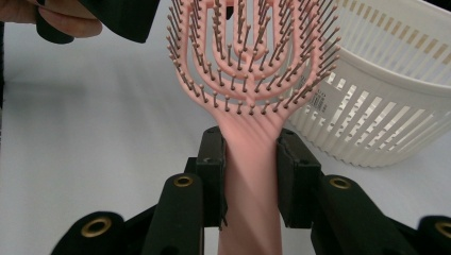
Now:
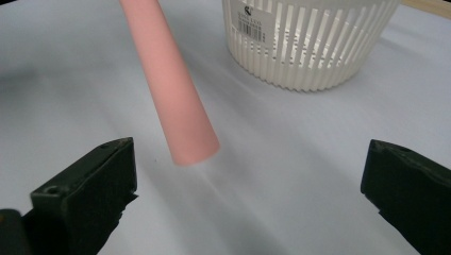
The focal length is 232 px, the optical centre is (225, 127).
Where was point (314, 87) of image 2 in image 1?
[364, 163]
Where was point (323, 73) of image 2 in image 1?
[380, 154]
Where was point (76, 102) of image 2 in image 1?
[118, 126]
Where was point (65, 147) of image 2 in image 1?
[102, 175]
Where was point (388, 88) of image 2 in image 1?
[448, 179]
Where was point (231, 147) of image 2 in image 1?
hidden
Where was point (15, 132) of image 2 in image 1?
[57, 147]
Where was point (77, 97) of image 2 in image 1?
[120, 120]
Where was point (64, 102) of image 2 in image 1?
[107, 123]
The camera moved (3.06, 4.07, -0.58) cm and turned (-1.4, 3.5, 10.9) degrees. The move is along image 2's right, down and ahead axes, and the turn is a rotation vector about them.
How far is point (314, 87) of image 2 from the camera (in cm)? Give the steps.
Match in image 1: (364, 163)
Lens distortion: small
Without the rotation = (364, 163) rotated by (1.4, -3.5, -10.9) degrees = (349, 132)
Shift in y = 132 - 87 = 45 px
Pixels from centre = 132 - 127 = 5 px
Depth = (focal length * move down - pixels from centre * move ahead) / shift = (232 * 4.07 - 5 * (-0.58)) / 45 = (944.24 - (-2.9)) / 45 = 947.14 / 45 = 21.0 cm
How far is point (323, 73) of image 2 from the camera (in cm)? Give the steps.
Match in image 1: (380, 154)
Lens distortion: small
Without the rotation = (380, 154) rotated by (1.4, -3.5, -10.9) degrees = (362, 120)
Shift in y = 120 - 73 = 47 px
Pixels from centre = 120 - 127 = -7 px
Depth = (focal length * move down - pixels from centre * move ahead) / shift = (232 * 4.07 - (-7) * (-0.58)) / 47 = (944.24 - 4.06) / 47 = 940.18 / 47 = 20.0 cm
